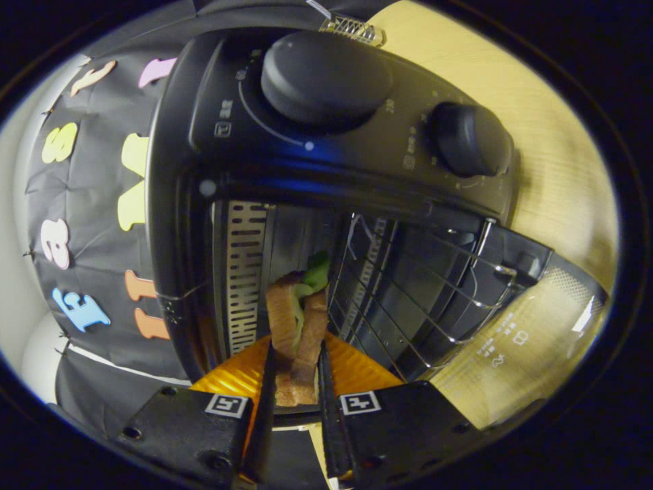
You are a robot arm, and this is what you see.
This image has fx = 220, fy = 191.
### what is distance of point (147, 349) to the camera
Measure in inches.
21.0 inches.

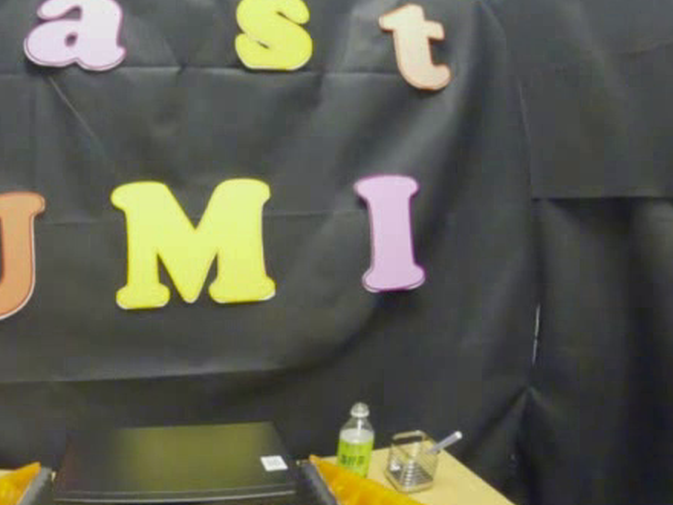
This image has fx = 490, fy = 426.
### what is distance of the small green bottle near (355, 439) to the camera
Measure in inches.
30.4 inches.

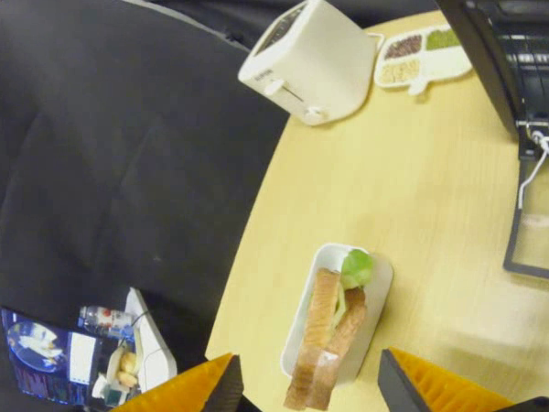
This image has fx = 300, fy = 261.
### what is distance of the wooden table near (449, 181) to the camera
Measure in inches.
11.0 inches.

